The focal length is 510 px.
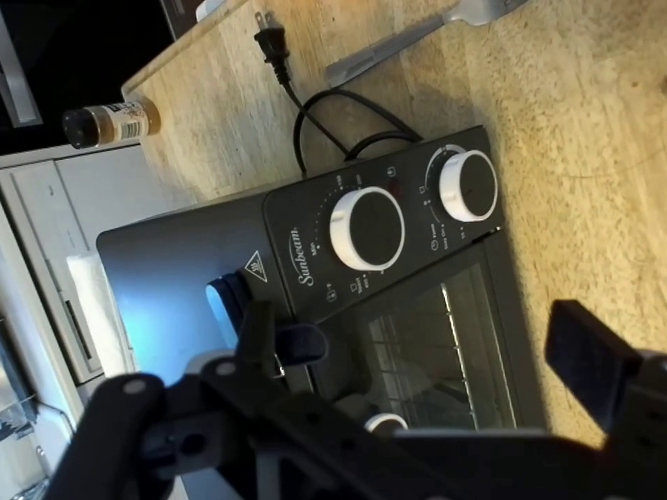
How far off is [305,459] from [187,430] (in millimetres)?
38

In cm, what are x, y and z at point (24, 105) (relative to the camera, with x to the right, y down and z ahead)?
(-75.8, -35.4, 122.9)

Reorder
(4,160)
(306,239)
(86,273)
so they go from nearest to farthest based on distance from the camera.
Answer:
(306,239), (86,273), (4,160)

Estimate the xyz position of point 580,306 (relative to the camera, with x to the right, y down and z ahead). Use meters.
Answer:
(0.071, 0.016, 0.149)

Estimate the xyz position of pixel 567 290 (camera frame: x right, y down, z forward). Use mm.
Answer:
(158, 28, 352)

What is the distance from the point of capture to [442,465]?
0.09m

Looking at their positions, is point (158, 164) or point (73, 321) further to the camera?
point (73, 321)

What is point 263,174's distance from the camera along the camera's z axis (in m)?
0.51

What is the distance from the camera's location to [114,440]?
0.292 feet

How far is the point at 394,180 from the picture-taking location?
27.9 cm

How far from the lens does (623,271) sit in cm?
32.5

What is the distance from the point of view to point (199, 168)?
1.917 ft

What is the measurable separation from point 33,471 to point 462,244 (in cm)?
187.1

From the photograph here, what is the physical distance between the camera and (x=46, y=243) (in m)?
1.28

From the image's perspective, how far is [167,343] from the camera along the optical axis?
0.34 m

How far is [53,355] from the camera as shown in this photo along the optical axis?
1.27 m

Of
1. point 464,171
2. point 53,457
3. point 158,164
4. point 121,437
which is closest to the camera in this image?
point 121,437

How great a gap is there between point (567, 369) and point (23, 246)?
1387 millimetres

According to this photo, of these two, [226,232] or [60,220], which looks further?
[60,220]

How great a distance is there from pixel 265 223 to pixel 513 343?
205mm

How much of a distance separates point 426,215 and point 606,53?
13.8cm

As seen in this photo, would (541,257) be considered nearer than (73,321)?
Yes
